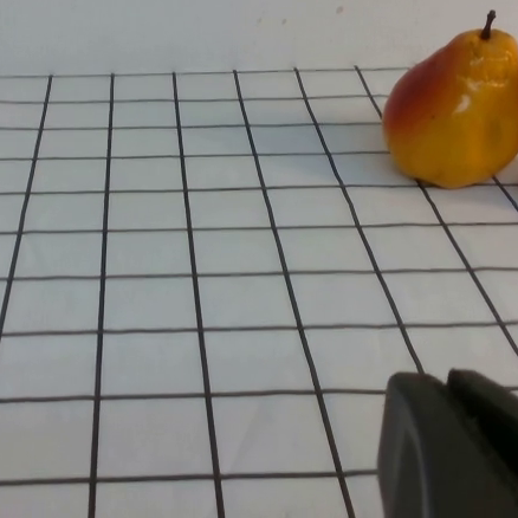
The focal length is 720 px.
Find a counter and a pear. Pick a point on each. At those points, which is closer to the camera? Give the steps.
Counter: at (107, 305), depth: about 37.6 cm
Pear: at (458, 114), depth: about 42.5 cm
Depths: 37.6 < 42.5
Closer: counter
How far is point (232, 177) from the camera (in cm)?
47.6
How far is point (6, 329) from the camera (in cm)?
36.2
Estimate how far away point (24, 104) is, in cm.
55.5
